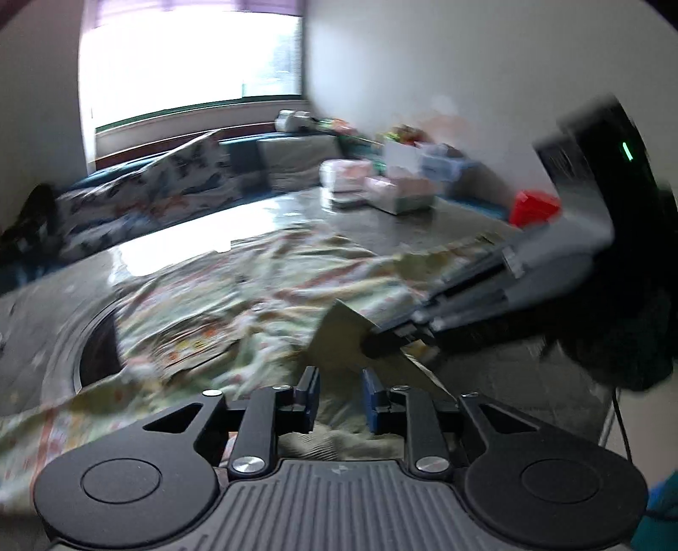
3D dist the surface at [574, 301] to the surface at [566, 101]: 1808 millimeters
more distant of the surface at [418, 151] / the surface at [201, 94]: the surface at [201, 94]
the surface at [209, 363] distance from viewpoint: 241 millimeters
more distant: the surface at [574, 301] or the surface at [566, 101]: the surface at [566, 101]
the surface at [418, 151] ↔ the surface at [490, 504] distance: 677 millimeters
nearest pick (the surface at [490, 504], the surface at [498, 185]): the surface at [490, 504]
